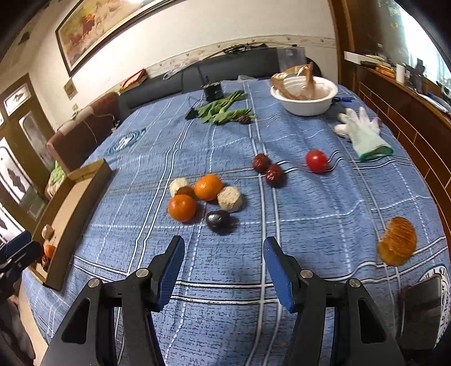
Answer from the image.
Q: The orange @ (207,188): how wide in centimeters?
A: ~3.1 cm
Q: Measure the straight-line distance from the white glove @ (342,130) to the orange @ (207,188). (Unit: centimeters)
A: ~24.2 cm
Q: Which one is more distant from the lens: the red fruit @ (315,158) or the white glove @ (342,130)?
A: the white glove
